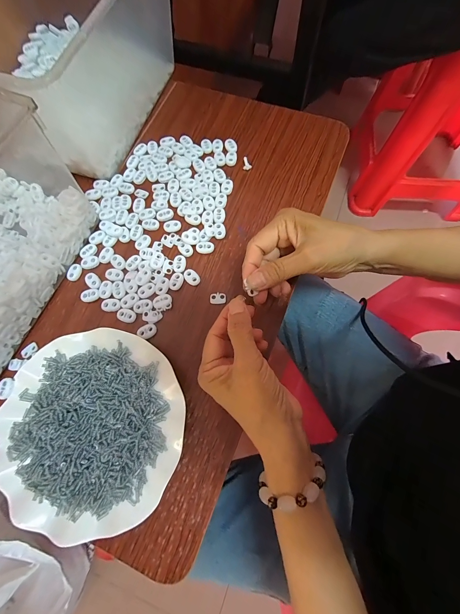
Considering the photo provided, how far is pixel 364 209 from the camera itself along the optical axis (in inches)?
35.21

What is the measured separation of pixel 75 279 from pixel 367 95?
137.0 cm

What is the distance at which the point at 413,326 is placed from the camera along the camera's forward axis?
16.35 inches

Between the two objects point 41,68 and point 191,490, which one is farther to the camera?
point 41,68

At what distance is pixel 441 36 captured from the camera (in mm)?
560

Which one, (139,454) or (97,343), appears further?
(97,343)

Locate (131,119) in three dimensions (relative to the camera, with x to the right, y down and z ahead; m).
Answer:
(-0.144, -0.273, 0.379)

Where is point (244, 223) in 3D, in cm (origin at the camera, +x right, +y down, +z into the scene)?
(1.9, -11.0, 34.2)

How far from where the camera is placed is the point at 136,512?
232 millimetres

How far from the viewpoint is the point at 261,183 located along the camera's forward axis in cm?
35.4

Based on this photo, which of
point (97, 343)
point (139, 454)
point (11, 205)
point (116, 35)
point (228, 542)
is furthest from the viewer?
point (116, 35)

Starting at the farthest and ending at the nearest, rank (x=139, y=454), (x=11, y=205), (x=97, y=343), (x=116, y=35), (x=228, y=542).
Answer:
(x=116, y=35) → (x=11, y=205) → (x=228, y=542) → (x=97, y=343) → (x=139, y=454)

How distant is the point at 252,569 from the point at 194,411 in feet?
0.710

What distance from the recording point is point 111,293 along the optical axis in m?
0.316

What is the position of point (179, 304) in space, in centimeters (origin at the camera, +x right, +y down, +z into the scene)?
(-6.0, -0.3, 31.1)

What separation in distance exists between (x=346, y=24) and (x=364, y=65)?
0.097 m

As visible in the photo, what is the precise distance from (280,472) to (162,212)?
1.036 feet

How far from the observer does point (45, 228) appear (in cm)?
32.5

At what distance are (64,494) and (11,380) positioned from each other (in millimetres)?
138

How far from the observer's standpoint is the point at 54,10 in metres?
0.437

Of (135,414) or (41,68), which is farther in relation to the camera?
(41,68)

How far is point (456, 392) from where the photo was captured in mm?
223

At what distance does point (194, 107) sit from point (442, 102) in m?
0.625
